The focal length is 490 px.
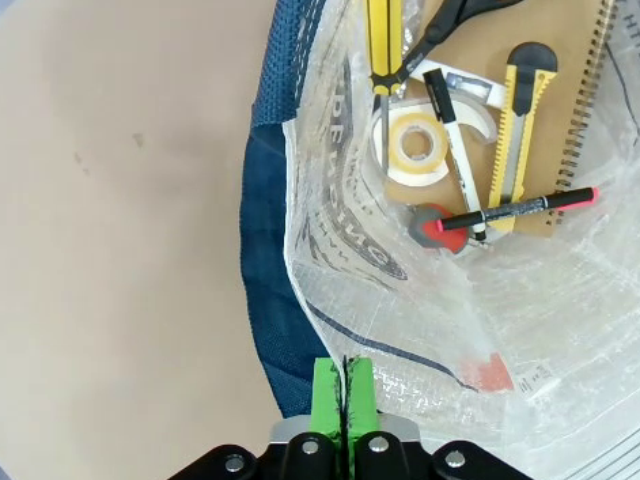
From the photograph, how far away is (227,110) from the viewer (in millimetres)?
383

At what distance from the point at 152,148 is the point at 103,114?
0.180 feet

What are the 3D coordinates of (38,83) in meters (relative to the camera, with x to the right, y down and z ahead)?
(-0.251, -0.142, 0.375)

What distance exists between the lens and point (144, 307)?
1.364ft

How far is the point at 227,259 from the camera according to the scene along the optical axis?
0.41 m

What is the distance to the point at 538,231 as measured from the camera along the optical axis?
36.2 centimetres

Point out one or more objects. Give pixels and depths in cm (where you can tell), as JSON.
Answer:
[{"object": "red marker", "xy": [518, 210], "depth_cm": 35.2}, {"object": "yellow screwdriver", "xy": [381, 34]}, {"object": "yellow knife", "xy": [518, 121], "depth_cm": 33.0}, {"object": "brown notebook", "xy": [571, 68], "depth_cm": 31.6}, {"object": "tape roll", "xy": [412, 146], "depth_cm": 38.3}]

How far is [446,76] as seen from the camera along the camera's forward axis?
0.35 m

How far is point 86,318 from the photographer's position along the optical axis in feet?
1.37

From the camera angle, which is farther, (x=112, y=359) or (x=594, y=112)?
(x=112, y=359)

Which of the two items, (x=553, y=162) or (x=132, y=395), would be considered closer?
(x=553, y=162)

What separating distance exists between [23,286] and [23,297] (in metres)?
0.01

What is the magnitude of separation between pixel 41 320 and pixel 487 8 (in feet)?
1.54

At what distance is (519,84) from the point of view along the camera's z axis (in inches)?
12.41

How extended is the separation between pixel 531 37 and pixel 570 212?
0.14 metres

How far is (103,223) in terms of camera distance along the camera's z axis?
40.0 cm

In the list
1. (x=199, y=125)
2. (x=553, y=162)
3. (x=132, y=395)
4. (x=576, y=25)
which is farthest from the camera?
(x=132, y=395)

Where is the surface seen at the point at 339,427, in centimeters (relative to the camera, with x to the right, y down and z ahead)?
(0.5, 4.9, 12.2)
